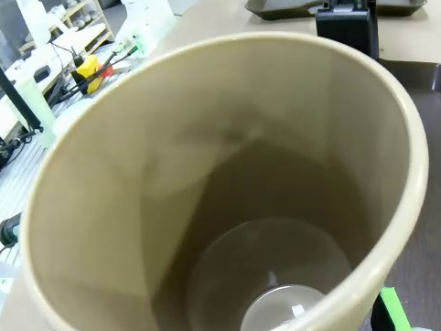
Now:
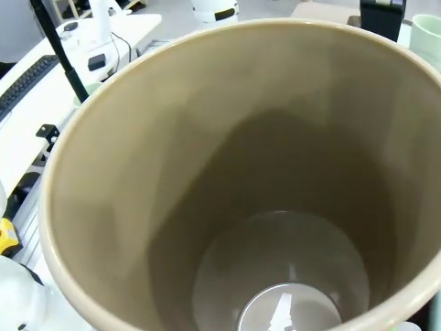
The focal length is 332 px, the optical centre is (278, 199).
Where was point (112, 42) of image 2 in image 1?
[57, 56]
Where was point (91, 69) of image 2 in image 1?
[37, 80]
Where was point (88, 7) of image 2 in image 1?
hidden
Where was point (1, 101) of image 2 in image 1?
out of view
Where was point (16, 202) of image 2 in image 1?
out of view
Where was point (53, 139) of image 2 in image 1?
out of view
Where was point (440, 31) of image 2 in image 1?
out of view
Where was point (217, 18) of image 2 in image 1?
out of view
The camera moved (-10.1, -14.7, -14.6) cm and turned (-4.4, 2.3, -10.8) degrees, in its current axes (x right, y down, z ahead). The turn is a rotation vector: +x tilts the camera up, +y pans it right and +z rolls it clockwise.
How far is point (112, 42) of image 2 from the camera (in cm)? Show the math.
Match in image 1: (57, 56)
Lens distortion: too large to triangulate
Estimated depth: about 92.5 cm
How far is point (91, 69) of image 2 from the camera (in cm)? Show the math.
Match in image 1: (37, 80)
Lens distortion: too large to triangulate
Estimated depth: about 85.2 cm
